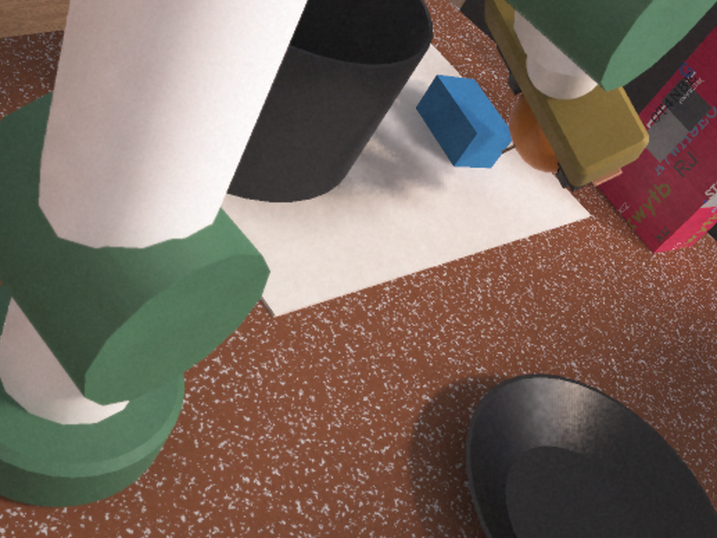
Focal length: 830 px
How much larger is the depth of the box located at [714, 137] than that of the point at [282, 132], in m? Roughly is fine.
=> about 0.19m
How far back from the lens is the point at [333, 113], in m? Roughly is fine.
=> about 0.50m
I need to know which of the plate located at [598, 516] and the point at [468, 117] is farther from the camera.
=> the point at [468, 117]
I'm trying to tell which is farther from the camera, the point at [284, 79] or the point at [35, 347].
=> the point at [284, 79]
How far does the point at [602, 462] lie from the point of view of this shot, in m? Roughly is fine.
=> about 0.52m
